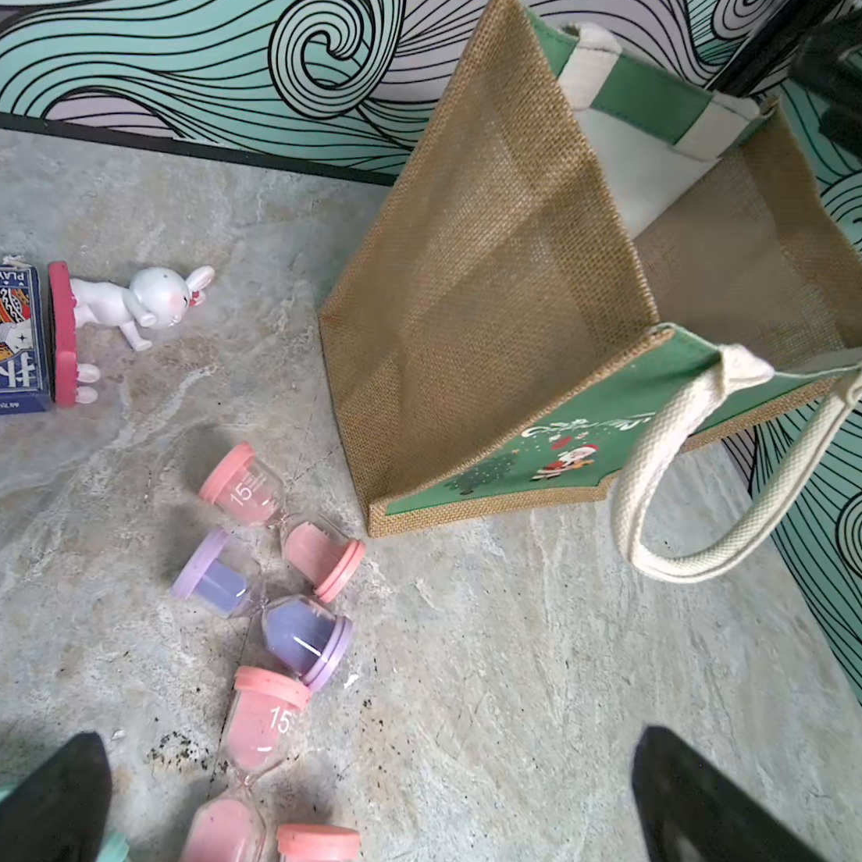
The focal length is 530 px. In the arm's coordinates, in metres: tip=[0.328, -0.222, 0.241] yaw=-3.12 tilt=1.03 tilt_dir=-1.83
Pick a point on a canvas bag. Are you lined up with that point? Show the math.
Canvas bag: at (533, 352)
Spot straight below the gripper: (192, 752)
Gap right in the picture ≈ 0.104 m
Gap up in the picture ≈ 0.151 m
Picture right, in the arm's axes = (cos(yaw), sin(yaw)) = (cos(-3.12), sin(-3.12)) = (-1.000, -0.022)
Picture up, in the arm's axes = (-sin(yaw), cos(yaw)) = (0.022, -1.000)
Move = gap right × picture right + gap up × picture up = 0.104 × (-1.000, -0.022) + 0.151 × (0.022, -1.000) = (-0.101, -0.153) m
Target = tip + move = (0.328, -0.222) + (-0.101, -0.153) = (0.227, -0.375) m
Distance to move = √((-0.101)² + (-0.153)²) = 0.183 m
Lined up (within 0.02 m)? 0.183 ≥ 0.02, so no
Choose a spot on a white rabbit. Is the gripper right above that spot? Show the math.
White rabbit: at (158, 297)
Spot straight below the gripper: (192, 752)
Gap right in the picture ≈ -0.064 m
Gap up in the picture ≈ 0.243 m
Picture right, in the arm's axes = (cos(yaw), sin(yaw)) = (cos(-3.12), sin(-3.12)) = (-1.000, -0.022)
Picture up, in the arm's axes = (-sin(yaw), cos(yaw)) = (0.022, -1.000)
Move = gap right × picture right + gap up × picture up = -0.064 × (-1.000, -0.022) + 0.243 × (0.022, -1.000) = (0.069, -0.242) m
Target = tip + move = (0.328, -0.222) + (0.069, -0.242) = (0.397, -0.464) m
Distance to move = √(0.069² + (-0.242)²) = 0.252 m
Lined up (within 0.02 m)? 0.252 ≥ 0.02, so no
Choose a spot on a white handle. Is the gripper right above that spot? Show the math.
White handle: at (742, 372)
Spot straight below the gripper: (192, 752)
Gap right in the picture ≈ 0.162 m
Gap up in the picture ≈ 0.124 m
Picture right, in the arm's axes = (cos(yaw), sin(yaw)) = (cos(-3.12), sin(-3.12)) = (-1.000, -0.022)
Picture up, in the arm's axes = (-sin(yaw), cos(yaw)) = (0.022, -1.000)
Move = gap right × picture right + gap up × picture up = 0.162 × (-1.000, -0.022) + 0.124 × (0.022, -1.000) = (-0.159, -0.128) m
Target = tip + move = (0.328, -0.222) + (-0.159, -0.128) = (0.169, -0.350) m
Distance to move = √((-0.159)² + (-0.128)²) = 0.204 m
Lined up (within 0.02 m)? 0.204 ≥ 0.02, so no
